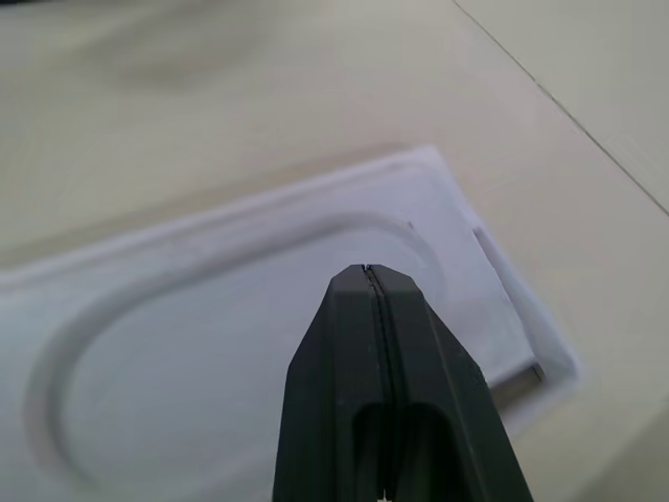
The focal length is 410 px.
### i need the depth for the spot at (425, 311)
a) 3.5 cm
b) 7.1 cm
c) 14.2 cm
b) 7.1 cm

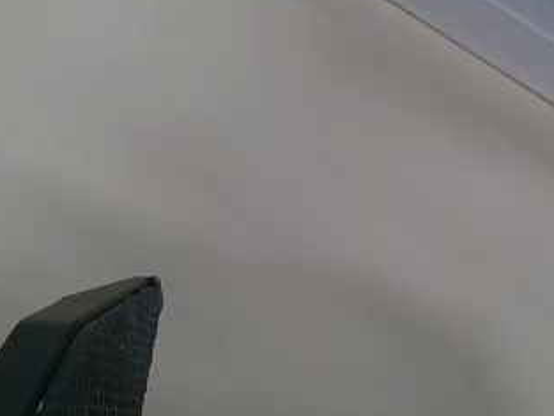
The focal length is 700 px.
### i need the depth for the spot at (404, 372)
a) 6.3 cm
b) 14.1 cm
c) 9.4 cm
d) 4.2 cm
b) 14.1 cm

